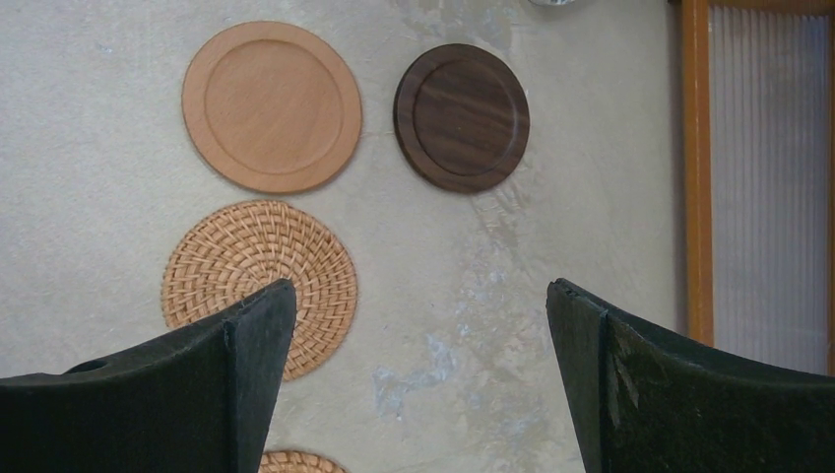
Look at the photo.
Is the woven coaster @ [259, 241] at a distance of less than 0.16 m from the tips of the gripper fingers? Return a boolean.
true
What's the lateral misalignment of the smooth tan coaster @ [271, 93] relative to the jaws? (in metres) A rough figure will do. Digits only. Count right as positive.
-0.08
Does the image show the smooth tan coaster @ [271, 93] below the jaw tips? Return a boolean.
false
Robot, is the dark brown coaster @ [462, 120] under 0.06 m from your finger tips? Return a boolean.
false
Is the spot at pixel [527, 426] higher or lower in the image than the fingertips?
lower
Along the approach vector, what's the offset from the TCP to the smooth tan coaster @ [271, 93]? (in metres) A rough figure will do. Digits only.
0.12
